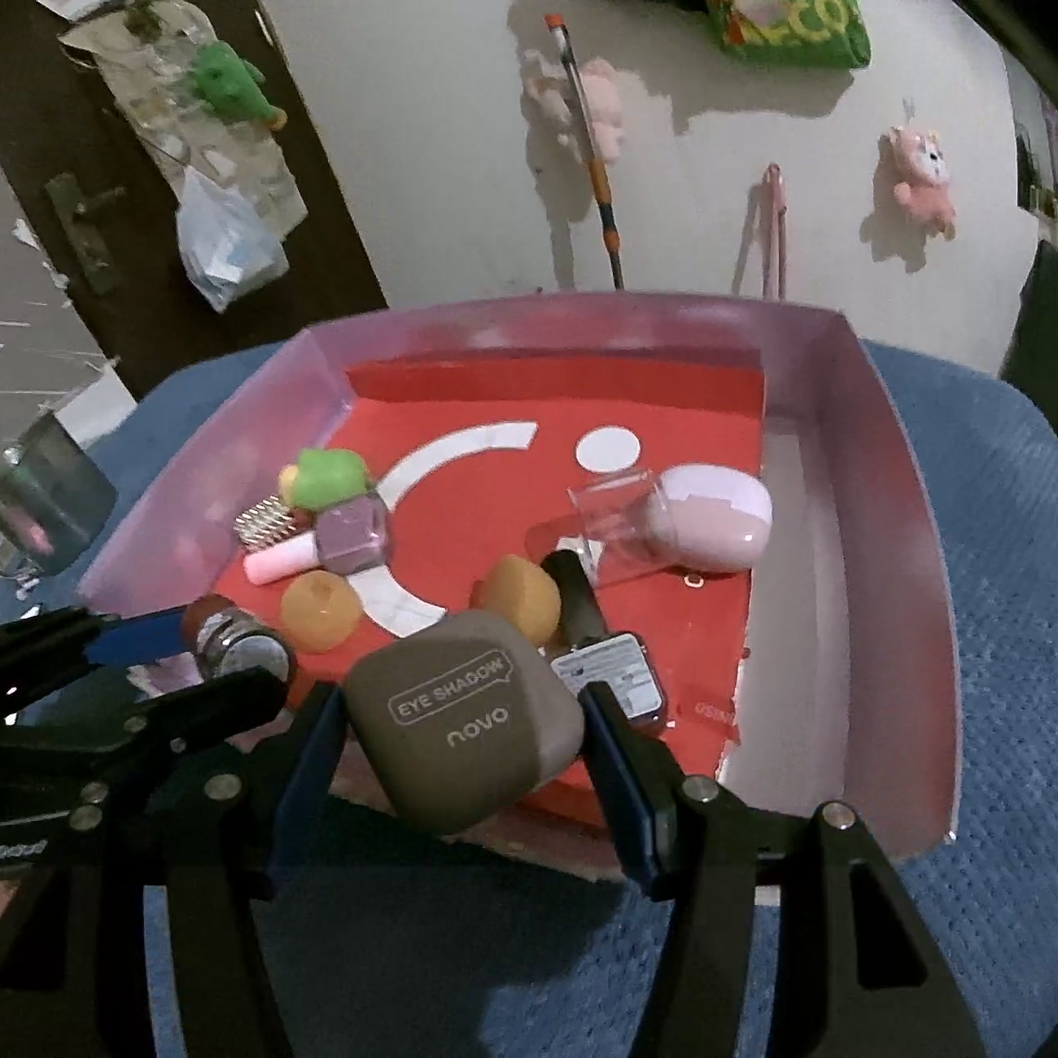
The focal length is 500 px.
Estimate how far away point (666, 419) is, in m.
0.23
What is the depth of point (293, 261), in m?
0.97
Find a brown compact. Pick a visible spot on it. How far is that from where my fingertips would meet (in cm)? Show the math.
Where the fingertips would meet: pixel (463, 702), depth ≈ 12.9 cm
Brown compact: pixel (467, 725), depth ≈ 10.3 cm
Ahead = object depth - fingertip depth = 10.3 - 12.9 = -2.6 cm
Right of the fingertips ≈ 0.1 cm
Down from the fingertips ≈ -0.2 cm
Total distance = sqrt(ahead^2 + right^2 + down^2) = sqrt((-2.6)^2 + 0.1^2 + (-0.2)^2) = 2.6 cm
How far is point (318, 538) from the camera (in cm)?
23.1
